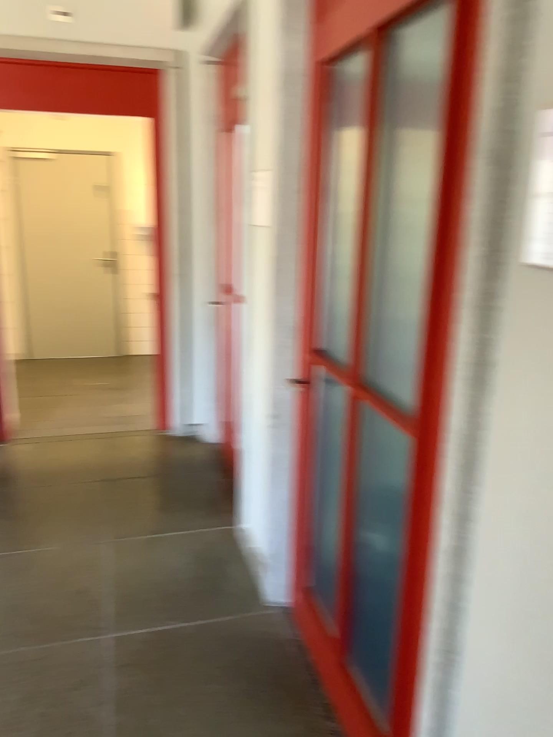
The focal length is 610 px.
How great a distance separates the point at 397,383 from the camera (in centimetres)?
272

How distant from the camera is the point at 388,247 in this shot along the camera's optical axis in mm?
2637

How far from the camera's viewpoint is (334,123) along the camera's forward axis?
2066mm

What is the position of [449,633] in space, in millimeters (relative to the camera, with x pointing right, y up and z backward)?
(310, -487, -1090)

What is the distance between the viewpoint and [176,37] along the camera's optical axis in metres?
3.74

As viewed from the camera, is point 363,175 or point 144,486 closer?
point 363,175

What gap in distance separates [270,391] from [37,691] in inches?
49.9

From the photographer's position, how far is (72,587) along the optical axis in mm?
2541

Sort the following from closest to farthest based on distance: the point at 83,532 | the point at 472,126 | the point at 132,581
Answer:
the point at 472,126
the point at 132,581
the point at 83,532

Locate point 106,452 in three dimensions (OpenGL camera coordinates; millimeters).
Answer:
(-1085, -589, -3930)

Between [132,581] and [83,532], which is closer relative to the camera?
[132,581]

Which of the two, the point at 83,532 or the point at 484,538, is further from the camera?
the point at 83,532

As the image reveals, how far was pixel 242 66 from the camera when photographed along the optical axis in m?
2.86

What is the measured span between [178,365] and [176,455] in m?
0.64

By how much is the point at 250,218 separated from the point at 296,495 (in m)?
1.07

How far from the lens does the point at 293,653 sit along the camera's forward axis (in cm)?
219

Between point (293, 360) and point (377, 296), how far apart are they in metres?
0.72

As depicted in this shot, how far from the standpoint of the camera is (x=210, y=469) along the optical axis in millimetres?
3736

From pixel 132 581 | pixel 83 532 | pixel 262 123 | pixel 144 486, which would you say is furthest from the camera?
pixel 144 486

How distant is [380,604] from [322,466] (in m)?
0.63

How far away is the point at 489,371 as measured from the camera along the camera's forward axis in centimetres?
95

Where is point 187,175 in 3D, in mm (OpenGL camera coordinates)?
(-565, 1184, -3916)

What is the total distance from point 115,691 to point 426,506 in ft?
4.74
